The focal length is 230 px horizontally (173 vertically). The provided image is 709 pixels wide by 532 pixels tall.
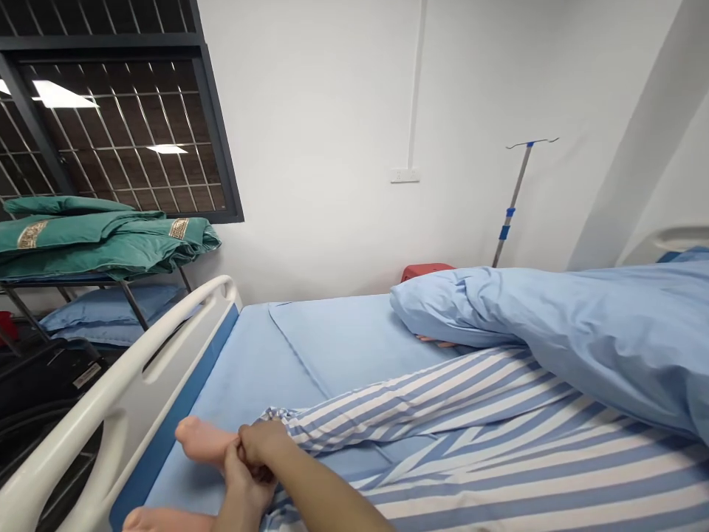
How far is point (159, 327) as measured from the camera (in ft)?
1.37

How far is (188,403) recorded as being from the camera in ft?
1.57

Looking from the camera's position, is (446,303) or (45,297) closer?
(446,303)

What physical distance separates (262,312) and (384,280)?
1.00m

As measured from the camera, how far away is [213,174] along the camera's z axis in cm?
172.5

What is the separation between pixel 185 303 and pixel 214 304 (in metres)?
0.18

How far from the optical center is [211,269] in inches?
54.25

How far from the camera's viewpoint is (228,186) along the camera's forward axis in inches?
45.62

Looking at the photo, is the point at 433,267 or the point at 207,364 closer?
the point at 207,364

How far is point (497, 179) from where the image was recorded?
141.6cm

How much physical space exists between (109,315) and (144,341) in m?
1.06

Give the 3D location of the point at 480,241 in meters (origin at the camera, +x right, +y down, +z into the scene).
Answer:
(0.788, -0.211, 1.646)

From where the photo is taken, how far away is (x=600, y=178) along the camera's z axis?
1296 millimetres

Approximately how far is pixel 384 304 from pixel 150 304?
48.03 inches

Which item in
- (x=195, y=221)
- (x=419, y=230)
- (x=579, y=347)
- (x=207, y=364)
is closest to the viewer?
(x=579, y=347)

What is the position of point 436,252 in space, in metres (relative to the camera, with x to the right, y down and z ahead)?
(0.565, -0.129, 1.757)

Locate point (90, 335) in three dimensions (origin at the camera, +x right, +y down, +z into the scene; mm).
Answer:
(-1461, 512, 1033)

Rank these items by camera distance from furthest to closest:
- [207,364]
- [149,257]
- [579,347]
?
[149,257] > [207,364] > [579,347]

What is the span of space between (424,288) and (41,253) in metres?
1.48

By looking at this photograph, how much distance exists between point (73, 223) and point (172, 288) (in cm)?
70.2

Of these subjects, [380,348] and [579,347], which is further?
[380,348]

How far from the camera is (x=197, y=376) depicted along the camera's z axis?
53.5cm

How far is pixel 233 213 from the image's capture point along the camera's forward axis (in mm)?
1261
